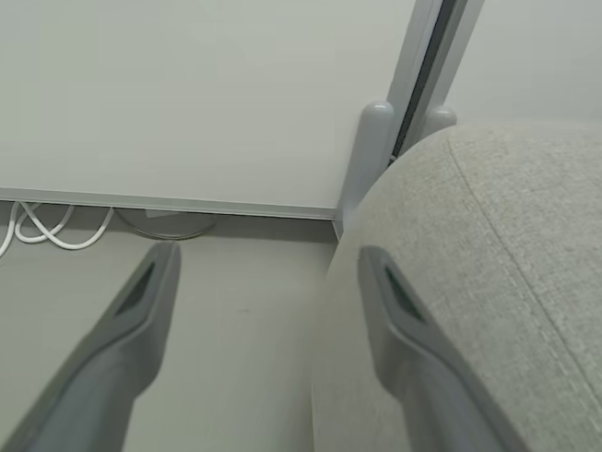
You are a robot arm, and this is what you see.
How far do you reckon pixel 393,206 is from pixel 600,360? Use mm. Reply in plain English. Going straight from pixel 393,206 to pixel 600,360 covers 146mm.
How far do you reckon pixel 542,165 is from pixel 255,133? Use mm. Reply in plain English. Going straight from pixel 542,165 to pixel 255,133 covers 380mm.
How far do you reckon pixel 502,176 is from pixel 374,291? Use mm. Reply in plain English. Going straight from pixel 502,176 to pixel 374,291 covers 170mm.
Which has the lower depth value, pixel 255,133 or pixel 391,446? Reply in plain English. Looking at pixel 255,133 and pixel 391,446, the camera sits closer to pixel 391,446.
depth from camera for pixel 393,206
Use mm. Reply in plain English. Relative to the camera, pixel 393,206 sits at a depth of 275mm.
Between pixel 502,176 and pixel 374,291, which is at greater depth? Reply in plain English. Depth comparison of pixel 502,176 and pixel 374,291: the farther is pixel 502,176.
